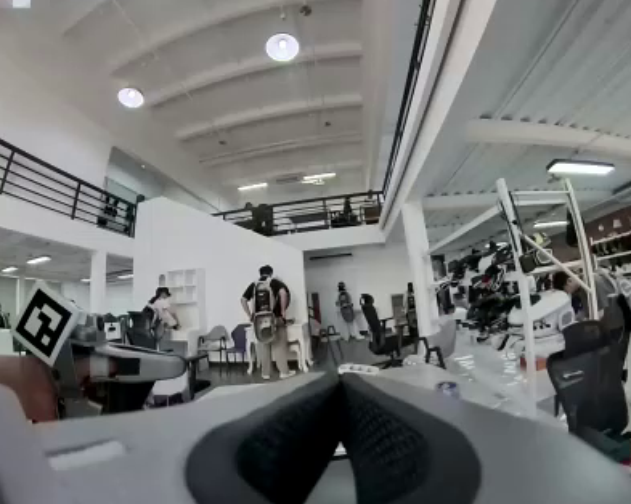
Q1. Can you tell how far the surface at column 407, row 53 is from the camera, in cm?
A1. 328.6 cm.

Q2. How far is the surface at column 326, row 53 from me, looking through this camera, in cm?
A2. 462.6 cm.

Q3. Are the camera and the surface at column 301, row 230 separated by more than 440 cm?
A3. Yes.

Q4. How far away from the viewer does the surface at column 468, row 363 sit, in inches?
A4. 80.1 in.

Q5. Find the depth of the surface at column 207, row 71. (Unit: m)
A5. 4.842 m.

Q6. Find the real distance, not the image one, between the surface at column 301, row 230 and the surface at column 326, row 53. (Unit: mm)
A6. 4381 mm.

